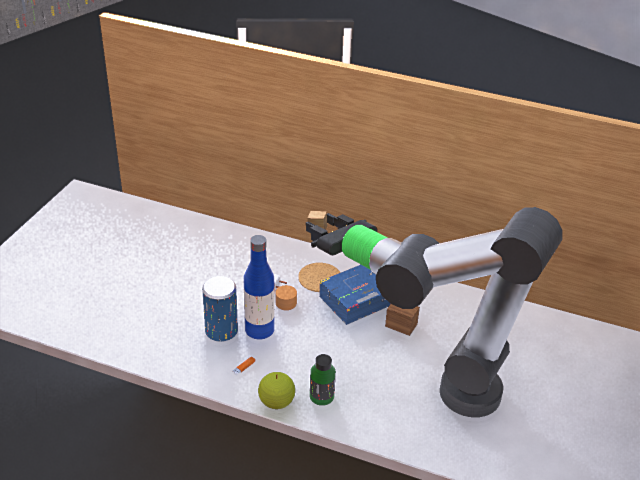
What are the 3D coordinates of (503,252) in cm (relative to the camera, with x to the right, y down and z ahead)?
(28.9, 2.0, 140.4)

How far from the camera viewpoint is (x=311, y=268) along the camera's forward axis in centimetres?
195.8

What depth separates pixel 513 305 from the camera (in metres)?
1.482

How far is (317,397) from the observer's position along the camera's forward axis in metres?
1.644

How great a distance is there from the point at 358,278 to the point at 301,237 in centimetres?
47.7

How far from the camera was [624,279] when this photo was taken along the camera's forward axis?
203.0 cm

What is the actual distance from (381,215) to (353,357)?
0.525 metres

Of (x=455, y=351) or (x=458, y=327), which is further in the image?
(x=458, y=327)

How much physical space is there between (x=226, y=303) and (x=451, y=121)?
65.4 cm

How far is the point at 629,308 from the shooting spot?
2.071 meters

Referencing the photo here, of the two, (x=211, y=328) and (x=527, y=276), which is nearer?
(x=527, y=276)

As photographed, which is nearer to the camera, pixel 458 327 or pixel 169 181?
pixel 458 327

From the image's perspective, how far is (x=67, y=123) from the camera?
13.764 ft

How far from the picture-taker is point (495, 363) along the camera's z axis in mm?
1588

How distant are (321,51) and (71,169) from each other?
132.2 centimetres

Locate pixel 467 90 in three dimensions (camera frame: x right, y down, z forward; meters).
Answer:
(0.317, -0.321, 1.915)

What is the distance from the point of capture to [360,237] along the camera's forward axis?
1.537 metres
